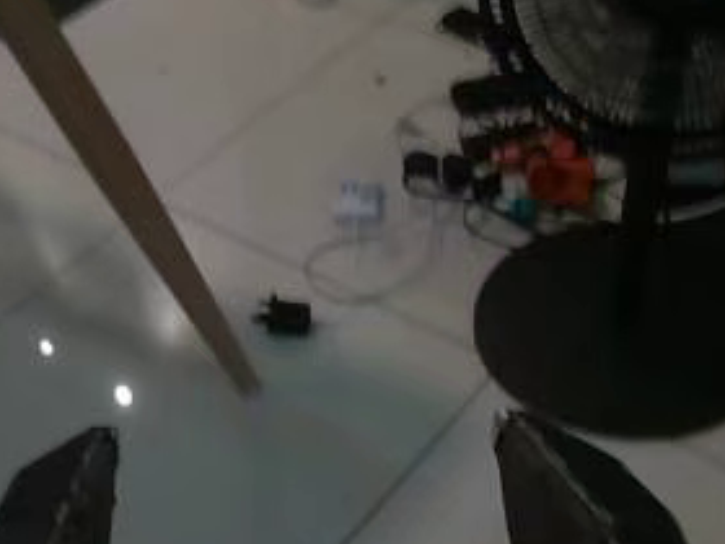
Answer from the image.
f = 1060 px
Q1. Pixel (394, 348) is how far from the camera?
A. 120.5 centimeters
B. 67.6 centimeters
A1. A

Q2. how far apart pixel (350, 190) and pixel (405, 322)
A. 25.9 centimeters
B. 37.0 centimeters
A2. A

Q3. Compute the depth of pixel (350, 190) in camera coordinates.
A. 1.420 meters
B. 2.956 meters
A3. A

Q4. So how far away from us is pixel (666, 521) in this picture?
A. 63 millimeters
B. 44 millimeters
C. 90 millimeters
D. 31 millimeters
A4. C

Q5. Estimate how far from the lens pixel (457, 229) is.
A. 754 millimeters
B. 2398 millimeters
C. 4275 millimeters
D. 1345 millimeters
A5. D

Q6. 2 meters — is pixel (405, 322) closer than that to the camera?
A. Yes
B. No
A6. A

